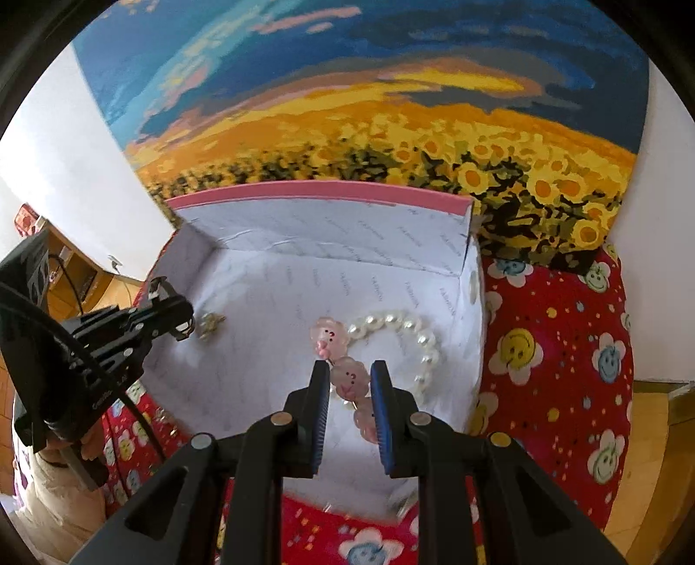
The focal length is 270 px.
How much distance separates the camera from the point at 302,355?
18.8 centimetres

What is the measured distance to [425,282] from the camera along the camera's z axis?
19.0cm

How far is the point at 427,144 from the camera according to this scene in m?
0.135

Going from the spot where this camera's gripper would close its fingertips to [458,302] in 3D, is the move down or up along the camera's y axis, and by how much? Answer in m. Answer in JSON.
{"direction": "up", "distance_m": 0.036}

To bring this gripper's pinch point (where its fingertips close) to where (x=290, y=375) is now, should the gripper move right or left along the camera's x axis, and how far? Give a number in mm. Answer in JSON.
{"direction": "left", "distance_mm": 42}

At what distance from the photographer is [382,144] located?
0.477ft

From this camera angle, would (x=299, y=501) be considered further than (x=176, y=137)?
No

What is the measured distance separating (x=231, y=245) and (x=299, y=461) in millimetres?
251

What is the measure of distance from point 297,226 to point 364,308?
0.268 ft

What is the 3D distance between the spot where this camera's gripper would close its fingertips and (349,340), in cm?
5.2

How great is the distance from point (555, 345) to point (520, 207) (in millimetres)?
98

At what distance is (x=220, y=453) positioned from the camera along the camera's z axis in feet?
0.203

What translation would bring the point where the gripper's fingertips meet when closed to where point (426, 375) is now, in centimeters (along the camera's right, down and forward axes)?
(4.6, 0.8, 2.2)

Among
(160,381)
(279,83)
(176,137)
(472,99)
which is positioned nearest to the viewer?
(472,99)

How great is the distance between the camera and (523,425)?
0.416 feet

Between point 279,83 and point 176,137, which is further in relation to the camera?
point 176,137

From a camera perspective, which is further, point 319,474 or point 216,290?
point 216,290

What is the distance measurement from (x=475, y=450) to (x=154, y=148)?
0.343 metres

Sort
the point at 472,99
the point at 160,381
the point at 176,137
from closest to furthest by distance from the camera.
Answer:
the point at 472,99
the point at 176,137
the point at 160,381

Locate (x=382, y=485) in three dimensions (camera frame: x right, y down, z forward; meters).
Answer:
(0.021, 0.112, 0.133)

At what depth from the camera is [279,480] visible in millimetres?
61

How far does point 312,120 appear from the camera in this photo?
0.143m

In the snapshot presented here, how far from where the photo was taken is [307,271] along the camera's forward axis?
0.734ft

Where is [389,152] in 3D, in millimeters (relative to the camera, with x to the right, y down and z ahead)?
(26, -95, 149)

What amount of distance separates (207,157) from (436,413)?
27.2 centimetres

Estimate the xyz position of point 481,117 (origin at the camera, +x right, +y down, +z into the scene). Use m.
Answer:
(0.073, -0.101, 0.107)

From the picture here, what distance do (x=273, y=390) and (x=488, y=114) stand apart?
0.225 metres
